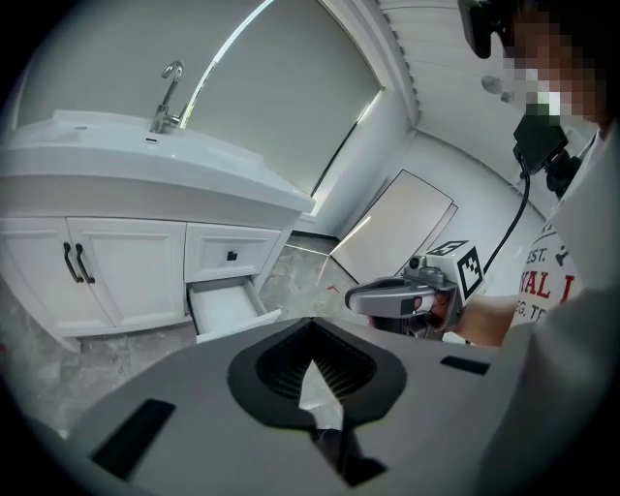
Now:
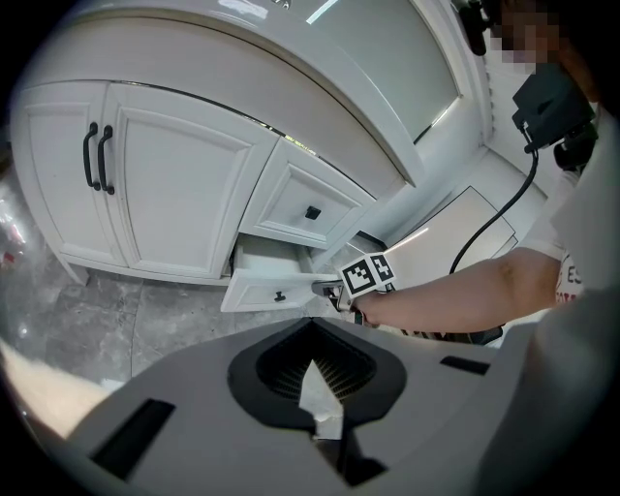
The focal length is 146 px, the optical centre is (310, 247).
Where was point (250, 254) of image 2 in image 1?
[202, 291]
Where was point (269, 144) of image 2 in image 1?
[182, 230]
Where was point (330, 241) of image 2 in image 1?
[259, 267]
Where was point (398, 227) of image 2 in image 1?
[346, 220]
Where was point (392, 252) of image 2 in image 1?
[344, 244]
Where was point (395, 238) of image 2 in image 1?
[345, 231]
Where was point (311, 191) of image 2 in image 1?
[225, 244]
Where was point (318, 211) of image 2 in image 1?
[235, 254]
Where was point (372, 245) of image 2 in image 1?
[325, 242]
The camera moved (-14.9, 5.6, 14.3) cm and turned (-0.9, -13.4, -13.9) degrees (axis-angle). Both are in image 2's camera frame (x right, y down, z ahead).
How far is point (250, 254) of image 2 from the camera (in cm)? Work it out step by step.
Match in image 1: (202, 291)
Lens distortion: too large to triangulate
Depth: about 47.0 cm
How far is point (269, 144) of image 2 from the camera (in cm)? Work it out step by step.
Match in image 1: (182, 230)
Lens distortion: too large to triangulate
Depth: about 20.5 cm
